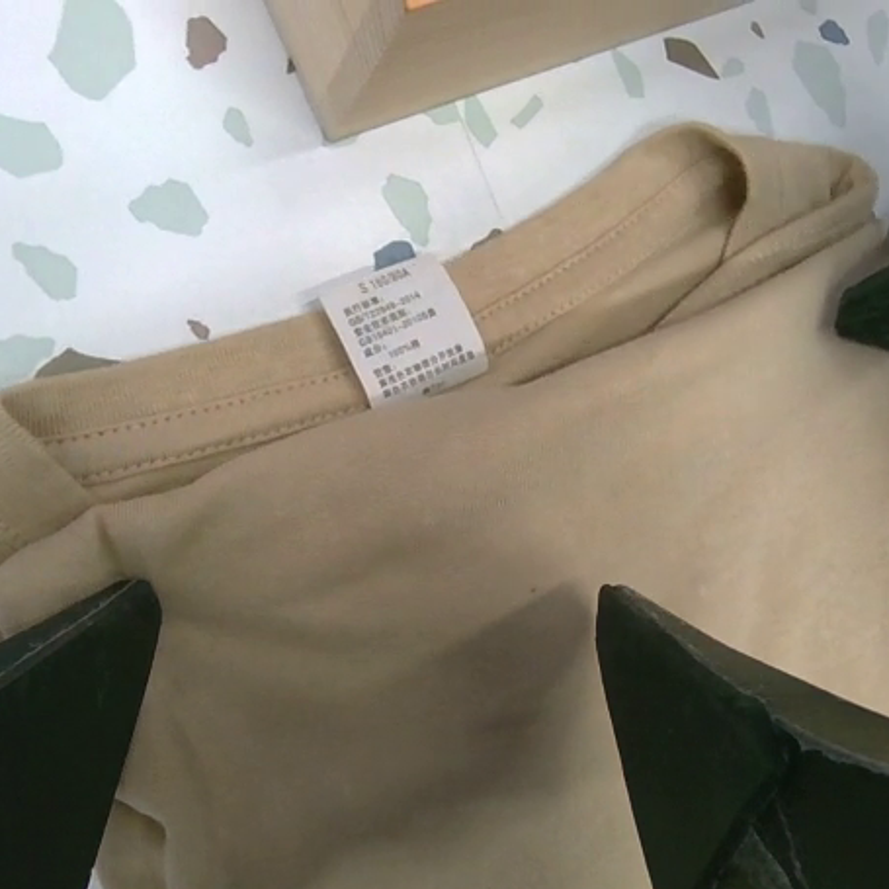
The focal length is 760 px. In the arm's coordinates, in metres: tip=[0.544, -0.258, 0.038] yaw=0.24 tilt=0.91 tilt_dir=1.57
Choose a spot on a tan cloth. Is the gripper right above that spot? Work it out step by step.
Tan cloth: at (374, 747)
Going straight down, the gripper lands at: (373, 600)
Error right in the picture ≈ 0.001 m
Error up in the picture ≈ -0.029 m
Picture right, in the arm's axes = (cos(yaw), sin(yaw)) = (cos(0.24), sin(0.24)) = (0.971, 0.238)
Picture up, in the arm's axes = (-sin(yaw), cos(yaw)) = (-0.238, 0.971)
Move = error right × picture right + error up × picture up = 0.001 × (0.971, 0.238) + (-0.029) × (-0.238, 0.971) = (0.008, -0.028) m
Target = tip + move = (0.544, -0.258) + (0.008, -0.028) = (0.552, -0.286) m
Length of the move = √(0.008² + (-0.028)²) = 0.029 m
Lined up (within 0.02 m)? 0.029 ≥ 0.02, so no
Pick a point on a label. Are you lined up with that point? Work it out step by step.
Label: at (405, 323)
Going straight down, the gripper lands at: (373, 600)
Error right in the picture ≈ 0.011 m
Error up in the picture ≈ 0.058 m
Picture right, in the arm's axes = (cos(yaw), sin(yaw)) = (cos(0.24), sin(0.24)) = (0.971, 0.238)
Picture up, in the arm's axes = (-sin(yaw), cos(yaw)) = (-0.238, 0.971)
Move = error right × picture right + error up × picture up = 0.011 × (0.971, 0.238) + 0.058 × (-0.238, 0.971) = (-0.003, 0.059) m
Target = tip + move = (0.544, -0.258) + (-0.003, 0.059) = (0.541, -0.199) m
Length of the move = √((-0.003)² + 0.059²) = 0.059 m
Lined up (within 0.02 m)? 0.059 ≥ 0.02, so no
